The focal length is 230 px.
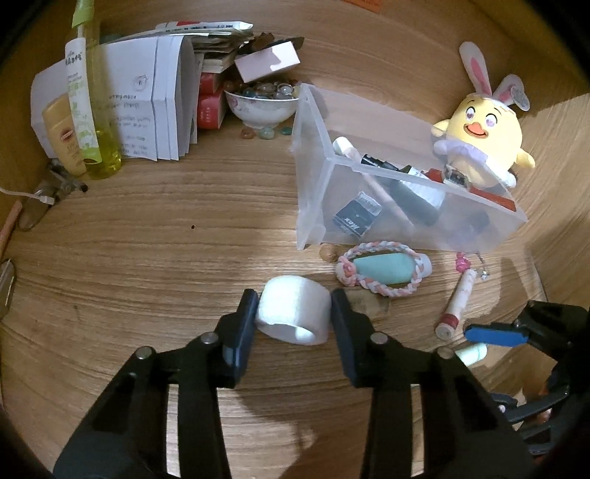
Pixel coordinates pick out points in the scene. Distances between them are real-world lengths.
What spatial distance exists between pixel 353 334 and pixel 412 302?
0.10 m

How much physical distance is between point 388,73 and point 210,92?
0.28 m

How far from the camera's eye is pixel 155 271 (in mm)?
132

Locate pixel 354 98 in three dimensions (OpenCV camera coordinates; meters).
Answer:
(0.066, -0.156, 0.212)

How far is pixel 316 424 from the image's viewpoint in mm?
93

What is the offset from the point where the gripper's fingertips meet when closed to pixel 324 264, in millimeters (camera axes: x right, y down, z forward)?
(22, -16, 31)

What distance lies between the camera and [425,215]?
0.479ft

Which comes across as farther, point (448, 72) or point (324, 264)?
point (448, 72)

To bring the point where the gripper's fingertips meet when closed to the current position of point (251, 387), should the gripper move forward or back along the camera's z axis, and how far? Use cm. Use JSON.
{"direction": "back", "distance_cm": 2.9}

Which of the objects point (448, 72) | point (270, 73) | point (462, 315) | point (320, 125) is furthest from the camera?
point (448, 72)

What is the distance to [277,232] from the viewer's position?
0.564ft

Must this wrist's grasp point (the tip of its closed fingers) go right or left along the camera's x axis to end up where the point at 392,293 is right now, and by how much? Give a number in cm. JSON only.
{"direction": "right", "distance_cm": 6.5}

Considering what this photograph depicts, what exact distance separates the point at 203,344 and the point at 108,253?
12.5 cm

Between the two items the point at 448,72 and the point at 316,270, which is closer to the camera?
the point at 316,270

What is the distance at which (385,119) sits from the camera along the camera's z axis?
23.2 cm

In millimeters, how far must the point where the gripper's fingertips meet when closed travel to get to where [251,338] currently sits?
45

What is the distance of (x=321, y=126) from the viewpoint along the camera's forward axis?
0.13m

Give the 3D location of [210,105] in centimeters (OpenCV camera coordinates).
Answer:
(-9.5, -14.8, 21.0)

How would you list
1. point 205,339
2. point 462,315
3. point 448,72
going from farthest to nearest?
point 448,72
point 462,315
point 205,339

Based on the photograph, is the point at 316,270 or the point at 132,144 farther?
the point at 132,144

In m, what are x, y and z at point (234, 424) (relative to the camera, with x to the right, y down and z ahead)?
(-0.032, 0.098, 0.086)

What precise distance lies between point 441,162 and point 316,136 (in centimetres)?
26.4

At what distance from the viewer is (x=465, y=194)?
0.420ft

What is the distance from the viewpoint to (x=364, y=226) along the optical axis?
154 mm

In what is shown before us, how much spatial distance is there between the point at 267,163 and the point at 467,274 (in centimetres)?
23.0

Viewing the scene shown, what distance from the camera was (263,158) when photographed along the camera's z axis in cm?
23.0

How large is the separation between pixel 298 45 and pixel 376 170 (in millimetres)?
262
